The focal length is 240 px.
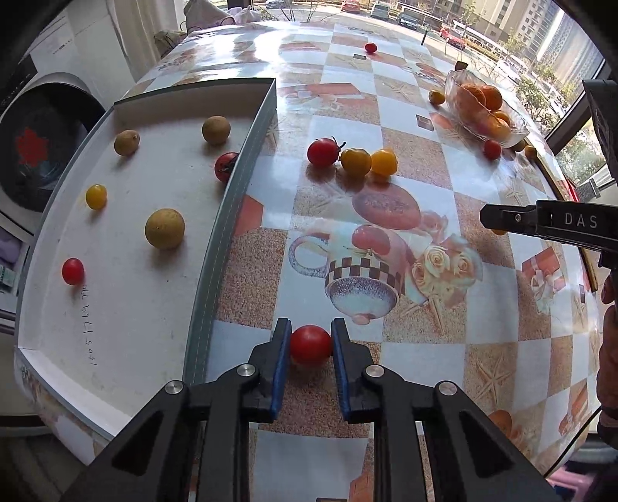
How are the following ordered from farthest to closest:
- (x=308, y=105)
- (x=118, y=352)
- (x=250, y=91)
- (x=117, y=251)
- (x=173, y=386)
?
(x=308, y=105) → (x=250, y=91) → (x=117, y=251) → (x=118, y=352) → (x=173, y=386)

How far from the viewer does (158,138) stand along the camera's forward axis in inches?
6.92

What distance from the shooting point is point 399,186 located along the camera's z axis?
0.172 meters

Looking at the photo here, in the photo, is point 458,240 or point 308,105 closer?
point 458,240

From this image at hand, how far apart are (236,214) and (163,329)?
3.47 inches

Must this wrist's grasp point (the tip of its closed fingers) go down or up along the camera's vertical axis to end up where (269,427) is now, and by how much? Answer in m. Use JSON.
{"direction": "down", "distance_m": 0.060}

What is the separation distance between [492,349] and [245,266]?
190mm

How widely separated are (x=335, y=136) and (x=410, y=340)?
0.172m

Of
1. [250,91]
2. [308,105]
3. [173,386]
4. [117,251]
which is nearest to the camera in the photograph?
[173,386]

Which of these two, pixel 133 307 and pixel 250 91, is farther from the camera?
pixel 250 91

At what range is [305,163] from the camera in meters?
0.173

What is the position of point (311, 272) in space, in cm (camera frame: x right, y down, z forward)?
(0.0, 0.5, 14.6)

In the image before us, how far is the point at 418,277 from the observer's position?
0.149 m

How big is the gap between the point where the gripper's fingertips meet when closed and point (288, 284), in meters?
0.029

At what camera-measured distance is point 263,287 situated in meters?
0.141

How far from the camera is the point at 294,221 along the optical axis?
156 millimetres

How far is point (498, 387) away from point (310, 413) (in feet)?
0.479

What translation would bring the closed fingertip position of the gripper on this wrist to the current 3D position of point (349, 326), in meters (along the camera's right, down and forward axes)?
(0.023, 0.002, 0.006)

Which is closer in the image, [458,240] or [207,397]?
[207,397]

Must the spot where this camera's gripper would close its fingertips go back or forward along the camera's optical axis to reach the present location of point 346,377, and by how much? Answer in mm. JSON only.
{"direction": "back", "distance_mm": 56}

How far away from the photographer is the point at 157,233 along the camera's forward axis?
0.399 ft

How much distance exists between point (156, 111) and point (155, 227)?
18.1cm

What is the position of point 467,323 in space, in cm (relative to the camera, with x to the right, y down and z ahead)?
(11.1, 4.2, 14.0)

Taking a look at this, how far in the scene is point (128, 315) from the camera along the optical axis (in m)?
0.124

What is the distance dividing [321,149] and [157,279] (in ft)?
0.474

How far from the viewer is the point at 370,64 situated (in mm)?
248

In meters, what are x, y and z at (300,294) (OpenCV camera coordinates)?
(-0.006, 0.018, 0.141)
